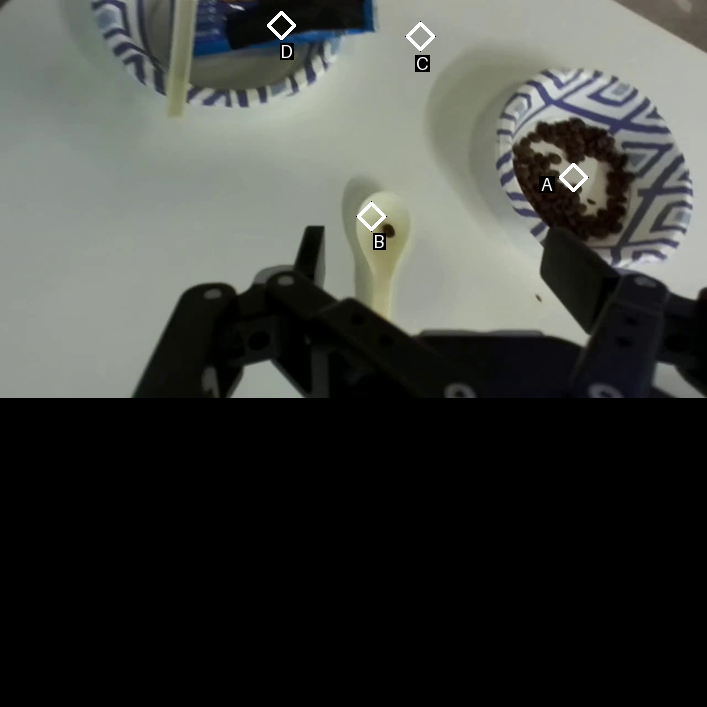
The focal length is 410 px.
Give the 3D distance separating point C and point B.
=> about 153 mm
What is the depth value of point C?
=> about 317 mm
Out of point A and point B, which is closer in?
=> point B
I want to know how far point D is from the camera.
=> about 250 mm
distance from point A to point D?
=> about 239 mm
